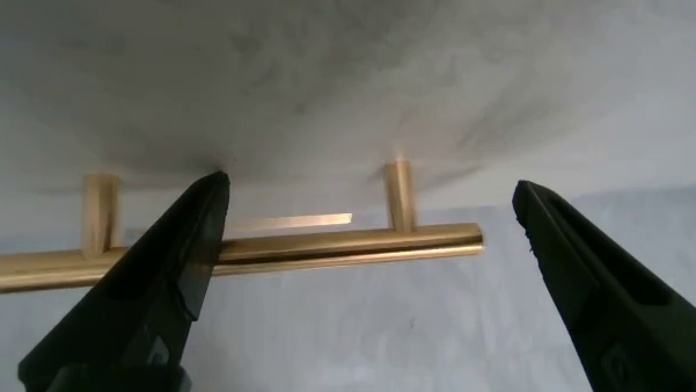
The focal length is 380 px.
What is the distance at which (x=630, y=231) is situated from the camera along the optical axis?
589mm

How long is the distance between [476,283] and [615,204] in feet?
0.893

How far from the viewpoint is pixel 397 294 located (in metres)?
0.510

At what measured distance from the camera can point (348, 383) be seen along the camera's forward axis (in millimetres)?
484

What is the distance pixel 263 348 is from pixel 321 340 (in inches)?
2.88

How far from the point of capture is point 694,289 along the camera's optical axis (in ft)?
1.954

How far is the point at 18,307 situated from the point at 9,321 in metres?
0.017

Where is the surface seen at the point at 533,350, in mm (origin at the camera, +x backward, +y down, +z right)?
(-529, 217, 261)

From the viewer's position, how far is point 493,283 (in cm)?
53.4

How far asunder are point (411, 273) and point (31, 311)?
1.523 ft

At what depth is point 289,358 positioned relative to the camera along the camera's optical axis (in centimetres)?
47.6

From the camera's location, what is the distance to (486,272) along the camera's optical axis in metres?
0.534

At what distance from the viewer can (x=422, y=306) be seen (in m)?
0.513

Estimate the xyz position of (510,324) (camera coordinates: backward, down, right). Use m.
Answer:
(-0.527, 0.181, 0.227)

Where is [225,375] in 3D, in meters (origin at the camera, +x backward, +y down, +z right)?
(-0.462, 0.220, -0.149)

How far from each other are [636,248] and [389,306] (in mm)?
408

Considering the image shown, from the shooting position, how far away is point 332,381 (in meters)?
0.481

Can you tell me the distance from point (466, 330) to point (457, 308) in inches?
1.18
